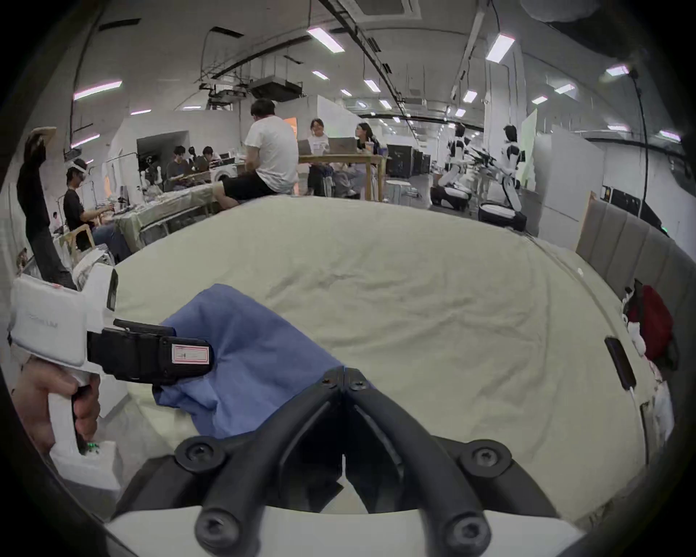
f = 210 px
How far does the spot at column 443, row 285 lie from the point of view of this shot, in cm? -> 40.3
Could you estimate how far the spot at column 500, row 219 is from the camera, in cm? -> 218.5
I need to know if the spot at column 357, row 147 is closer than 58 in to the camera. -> No
